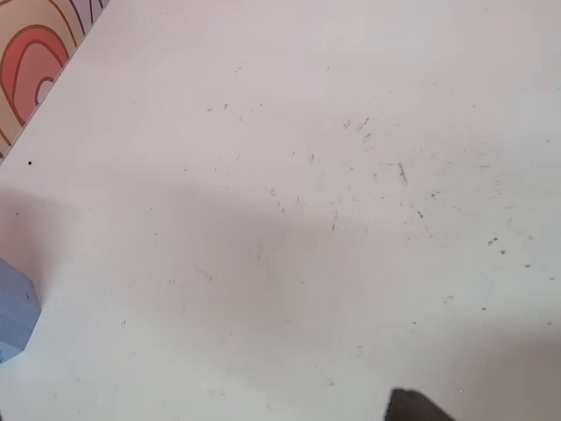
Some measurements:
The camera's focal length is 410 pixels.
Q1. Is the spot at pixel (560, 80) set back farther from the camera than the spot at pixel (160, 417)? (Y/N)
A1. Y.

Q2. Is the spot at pixel (18, 197) set back farther from the camera than the spot at pixel (73, 342)? (Y/N)
A2. Y.

Q3. Is the spot at pixel (506, 318) set back farther from the camera than the spot at pixel (423, 113)? (Y/N)
A3. N.

Q4. Where along the depth axis is the spot at pixel (415, 280), counting from the camera?
A4. 0.270 metres.

